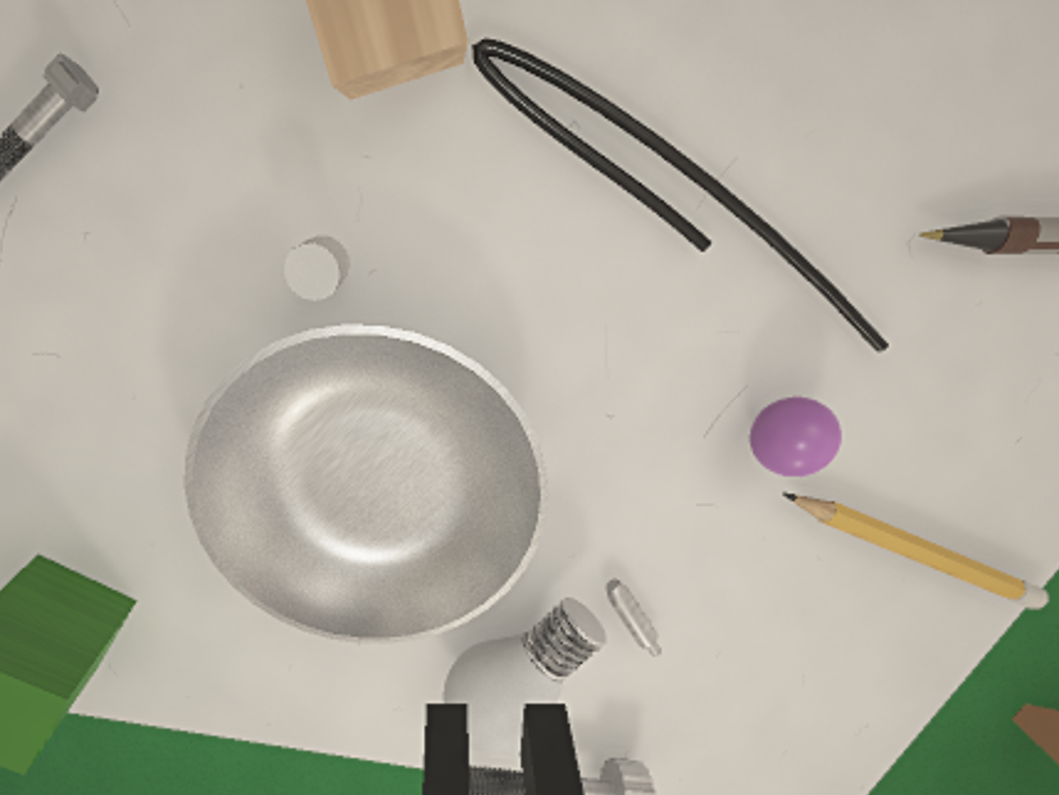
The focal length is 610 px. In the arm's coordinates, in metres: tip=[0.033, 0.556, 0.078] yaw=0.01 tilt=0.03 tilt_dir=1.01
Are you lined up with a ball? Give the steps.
Ball: at (796, 435)
Spot straight below the gripper: (469, 468)
Offset right in the image ~ 0.117 m
Offset up in the image ~ 0.023 m
Image right, in the arm's axes = (cos(yaw), sin(yaw)) = (cos(0.01), sin(0.01)) = (1.000, 0.010)
Image up, in the arm's axes = (-sin(yaw), cos(yaw)) = (-0.010, 1.000)
Move = offset right * image right + offset up * image up = 0.117 * (1.000, 0.010) + 0.023 * (-0.010, 1.000) = (0.117, 0.024) m
New position = tip + move = (0.033, 0.556) + (0.117, 0.024) = (0.150, 0.580) m
Distance to move = sqrt(0.117**2 + 0.024**2) = 0.119 m
Lined up (within 0.02 m)? 0.119 >= 0.02, so no
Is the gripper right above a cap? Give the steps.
Cap: at (317, 267)
Spot straight below the gripper: (469, 468)
Offset right in the image ~ -0.050 m
Offset up in the image ~ 0.082 m
Image right, in the arm's axes = (cos(yaw), sin(yaw)) = (cos(0.01), sin(0.01)) = (1.000, 0.010)
Image up, in the arm's axes = (-sin(yaw), cos(yaw)) = (-0.010, 1.000)
Move = offset right * image right + offset up * image up = -0.050 * (1.000, 0.010) + 0.082 * (-0.010, 1.000) = (-0.051, 0.082) m
New position = tip + move = (0.033, 0.556) + (-0.051, 0.082) = (-0.018, 0.638) m
Distance to move = sqrt((-0.051)**2 + 0.082**2) = 0.097 m
Lined up (within 0.02 m)? 0.097 >= 0.02, so no
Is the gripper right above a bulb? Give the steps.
Bulb: at (519, 675)
Spot straight below the gripper: (469, 468)
Offset right in the image ~ 0.021 m
Offset up in the image ~ -0.081 m
Image right, in the arm's axes = (cos(yaw), sin(yaw)) = (cos(0.01), sin(0.01)) = (1.000, 0.010)
Image up, in the arm's axes = (-sin(yaw), cos(yaw)) = (-0.010, 1.000)
Move = offset right * image right + offset up * image up = 0.021 * (1.000, 0.010) + (-0.081) * (-0.010, 1.000) = (0.022, -0.081) m
New position = tip + move = (0.033, 0.556) + (0.022, -0.081) = (0.055, 0.475) m
Distance to move = sqrt(0.022**2 + (-0.081)**2) = 0.084 m
Lined up (within 0.02 m)? 0.084 >= 0.02, so no
